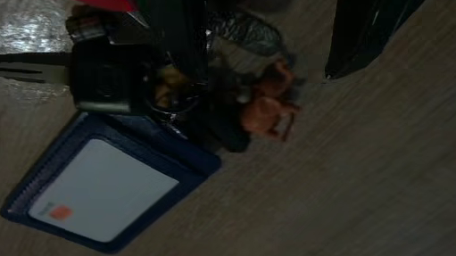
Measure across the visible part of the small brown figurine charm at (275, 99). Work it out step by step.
Physical size: about 3.4 cm
Endpoints: (261, 134), (288, 67)
Size in pixels = sqrt((288 - 261)^2 + (134 - 67)^2) = 72 px
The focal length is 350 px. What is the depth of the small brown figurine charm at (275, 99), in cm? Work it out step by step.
Distance from the camera = focal length * physical size / size in pixels = 350 * 3.4 / 72 = 16.5 cm
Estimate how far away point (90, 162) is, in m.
0.168
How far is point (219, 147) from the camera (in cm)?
18.8
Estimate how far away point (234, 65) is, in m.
0.156
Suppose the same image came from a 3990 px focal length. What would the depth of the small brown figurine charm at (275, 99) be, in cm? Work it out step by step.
Distance from the camera = focal length * physical size / size in pixels = 3990 * 3.4 / 72 = 188.4 cm
